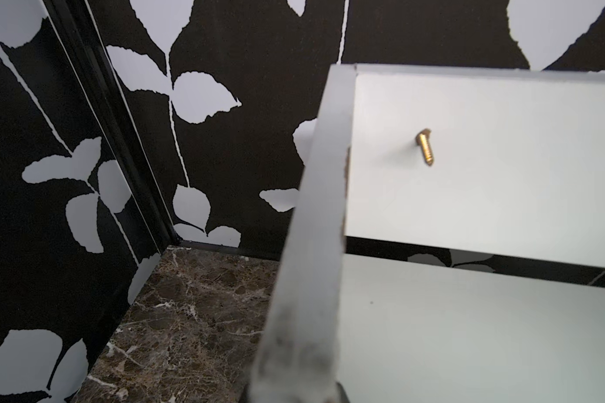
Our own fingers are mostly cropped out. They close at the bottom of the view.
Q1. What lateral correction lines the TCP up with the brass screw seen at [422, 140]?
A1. right: 0.053 meters

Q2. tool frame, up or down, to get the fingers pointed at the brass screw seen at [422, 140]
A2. up

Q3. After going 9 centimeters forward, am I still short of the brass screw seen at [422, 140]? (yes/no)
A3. no

